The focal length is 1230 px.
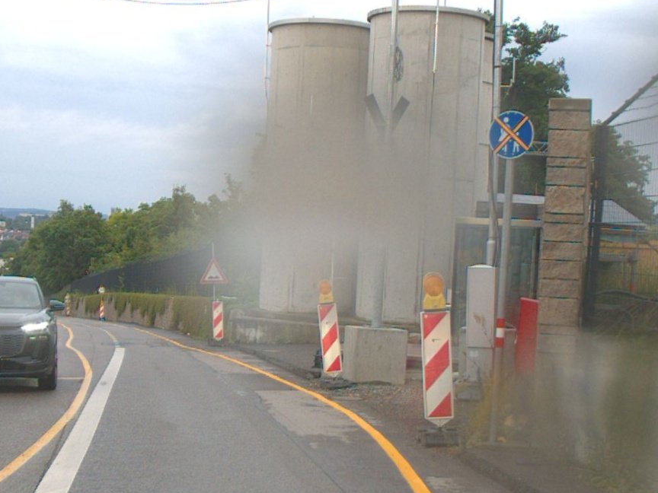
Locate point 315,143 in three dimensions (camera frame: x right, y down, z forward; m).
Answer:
(-0.40, -2.84, 35.73)

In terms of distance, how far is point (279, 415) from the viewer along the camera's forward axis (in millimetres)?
14808

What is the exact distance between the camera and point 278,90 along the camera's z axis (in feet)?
119

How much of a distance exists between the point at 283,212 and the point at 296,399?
19.1 m

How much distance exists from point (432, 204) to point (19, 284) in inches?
627

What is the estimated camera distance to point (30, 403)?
15.7m

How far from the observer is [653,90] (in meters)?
11.1

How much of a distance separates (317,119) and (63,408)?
70.7 ft

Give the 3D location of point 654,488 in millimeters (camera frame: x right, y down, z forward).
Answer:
(2357, 1683, 9188)

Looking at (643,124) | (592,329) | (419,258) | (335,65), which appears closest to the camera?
(643,124)

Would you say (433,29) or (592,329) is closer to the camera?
(592,329)

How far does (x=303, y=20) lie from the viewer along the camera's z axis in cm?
3577

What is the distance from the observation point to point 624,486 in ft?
30.6

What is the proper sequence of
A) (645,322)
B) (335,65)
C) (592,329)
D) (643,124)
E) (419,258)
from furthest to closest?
(335,65), (419,258), (592,329), (645,322), (643,124)

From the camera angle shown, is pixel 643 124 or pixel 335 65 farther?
pixel 335 65

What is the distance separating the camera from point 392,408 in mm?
15972

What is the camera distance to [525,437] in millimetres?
11686

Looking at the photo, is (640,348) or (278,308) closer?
(640,348)

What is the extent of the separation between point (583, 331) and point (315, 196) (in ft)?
79.8

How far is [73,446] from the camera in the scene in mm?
11540

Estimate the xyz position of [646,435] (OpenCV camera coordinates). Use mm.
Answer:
(2339, 1339, 9344)

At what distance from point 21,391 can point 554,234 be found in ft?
29.5

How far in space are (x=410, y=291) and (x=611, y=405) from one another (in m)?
23.2
